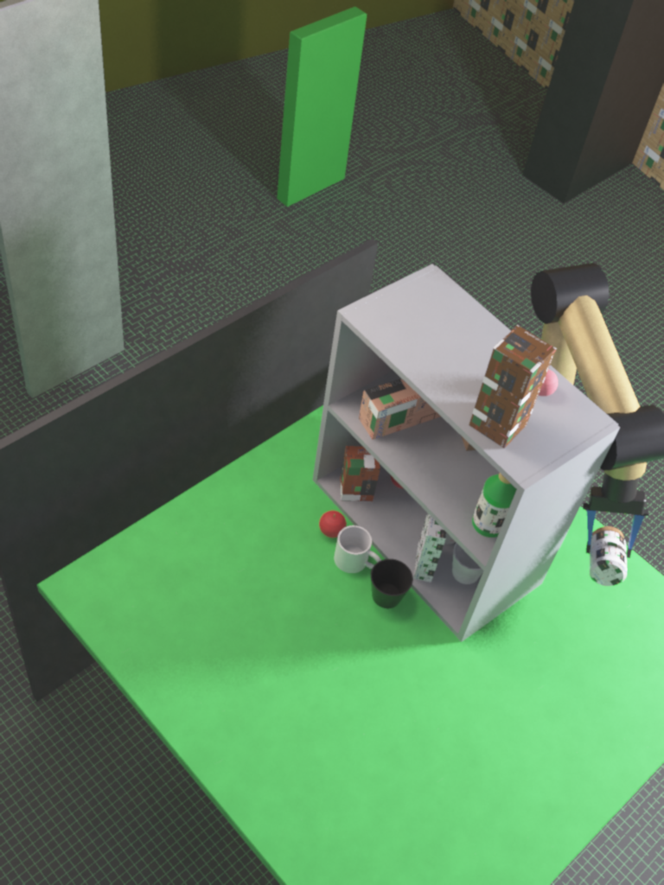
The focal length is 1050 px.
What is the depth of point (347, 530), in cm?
226.3
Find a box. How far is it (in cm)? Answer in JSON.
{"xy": [393, 409], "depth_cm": 210.0}
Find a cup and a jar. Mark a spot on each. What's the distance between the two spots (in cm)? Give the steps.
Cup: at (390, 582), depth ≈ 226.0 cm
Jar: at (608, 557), depth ≈ 210.1 cm
Gap across the image ≈ 43.1 cm
Depth gap = 226.0 - 210.1 = 15.9 cm
Straight-line distance = √(gap across the image² + depth gap²) = √(43.1² + 15.9²) = 45.9 cm
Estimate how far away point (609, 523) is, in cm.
343.5
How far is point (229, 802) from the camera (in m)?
1.94
